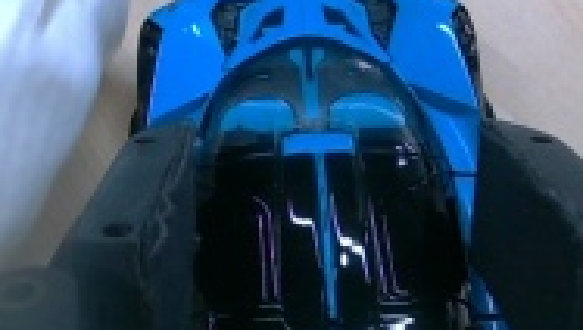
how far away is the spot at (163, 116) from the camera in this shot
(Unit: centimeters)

11.0

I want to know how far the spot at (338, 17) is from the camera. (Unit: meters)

0.129

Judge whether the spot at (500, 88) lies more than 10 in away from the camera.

no

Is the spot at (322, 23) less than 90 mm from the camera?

no

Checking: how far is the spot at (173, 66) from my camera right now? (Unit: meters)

0.119

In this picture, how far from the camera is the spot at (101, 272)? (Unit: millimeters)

67

